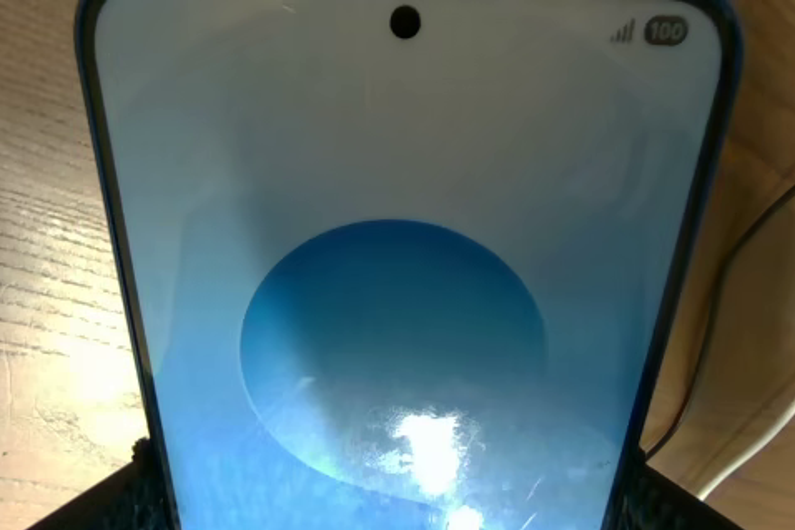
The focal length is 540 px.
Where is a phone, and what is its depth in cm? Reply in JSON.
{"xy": [406, 175], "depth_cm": 6.9}
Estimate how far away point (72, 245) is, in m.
0.21
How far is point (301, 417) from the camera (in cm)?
8.1
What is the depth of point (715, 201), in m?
0.31
